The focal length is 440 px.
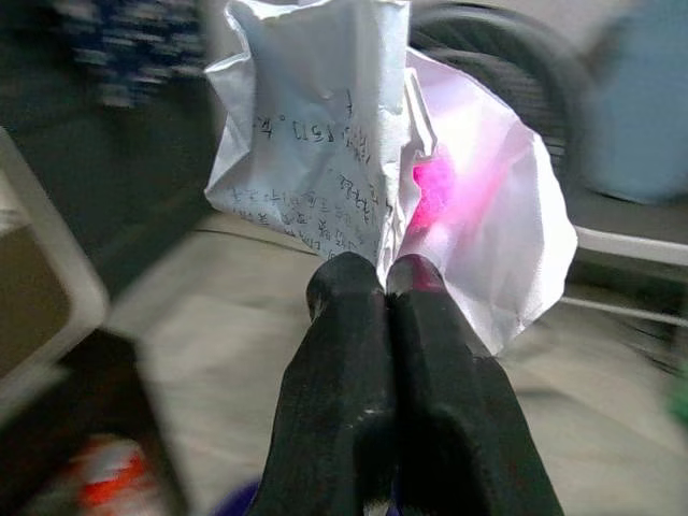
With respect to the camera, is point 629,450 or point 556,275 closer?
point 556,275

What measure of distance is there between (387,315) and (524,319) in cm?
4.7

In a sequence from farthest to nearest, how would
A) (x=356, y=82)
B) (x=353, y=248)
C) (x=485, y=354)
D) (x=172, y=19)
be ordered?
(x=172, y=19) → (x=353, y=248) → (x=356, y=82) → (x=485, y=354)

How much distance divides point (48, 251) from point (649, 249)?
3.023 ft

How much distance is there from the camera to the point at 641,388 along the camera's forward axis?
968 mm

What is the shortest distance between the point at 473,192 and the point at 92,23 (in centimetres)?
98.9

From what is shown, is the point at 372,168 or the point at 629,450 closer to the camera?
the point at 372,168

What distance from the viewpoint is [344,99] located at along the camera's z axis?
4.14 inches

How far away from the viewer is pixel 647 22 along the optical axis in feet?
2.925

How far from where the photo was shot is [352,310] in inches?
2.78

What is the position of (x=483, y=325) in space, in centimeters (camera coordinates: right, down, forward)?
(3.6, 1.8, 11.3)

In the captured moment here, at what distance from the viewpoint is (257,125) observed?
130mm

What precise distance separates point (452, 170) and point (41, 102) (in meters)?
1.037

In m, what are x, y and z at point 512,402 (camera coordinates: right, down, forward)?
(0.024, 0.021, 0.062)

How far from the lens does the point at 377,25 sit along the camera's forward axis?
0.275 ft

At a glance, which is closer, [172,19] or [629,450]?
[629,450]

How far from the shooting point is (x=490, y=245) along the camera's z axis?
0.111 m

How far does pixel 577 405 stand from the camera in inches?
36.54

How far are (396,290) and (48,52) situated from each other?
3.506 ft

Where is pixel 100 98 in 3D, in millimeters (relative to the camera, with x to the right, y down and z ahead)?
(-497, -321, 896)

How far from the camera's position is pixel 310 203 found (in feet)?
0.432

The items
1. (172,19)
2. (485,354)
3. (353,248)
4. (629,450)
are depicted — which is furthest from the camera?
(172,19)

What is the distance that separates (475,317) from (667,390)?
1122 mm
